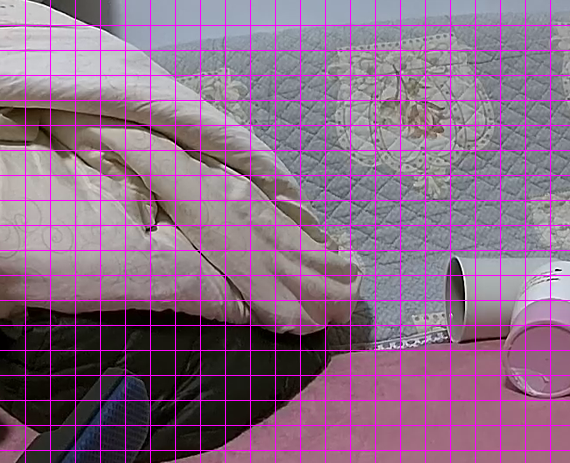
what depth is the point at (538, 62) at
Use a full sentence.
The photo places the point at (538, 62) at a depth of 599 mm.
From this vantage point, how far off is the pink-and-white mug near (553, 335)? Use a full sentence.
Seen from the camera, the pink-and-white mug near (553, 335) lies at a depth of 321 mm.
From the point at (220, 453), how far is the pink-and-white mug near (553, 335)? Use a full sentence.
The estimated distance from the pink-and-white mug near (553, 335) to the point at (220, 453) is 230 mm.
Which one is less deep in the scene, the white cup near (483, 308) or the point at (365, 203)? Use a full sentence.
Between the point at (365, 203) and the white cup near (483, 308), the nearer to the camera turns out to be the white cup near (483, 308).
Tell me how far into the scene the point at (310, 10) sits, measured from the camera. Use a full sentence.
The distance between the lens and the point at (310, 10) is 706 mm.
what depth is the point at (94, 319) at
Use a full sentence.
The point at (94, 319) appears at a camera distance of 316 mm.
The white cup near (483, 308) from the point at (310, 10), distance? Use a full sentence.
Measured point to point, the white cup near (483, 308) and the point at (310, 10) are 484 mm apart.
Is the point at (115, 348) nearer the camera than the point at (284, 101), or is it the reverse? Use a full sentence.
The nearer to the camera, of the point at (115, 348) and the point at (284, 101), is the point at (115, 348).
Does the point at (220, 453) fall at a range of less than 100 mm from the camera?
No
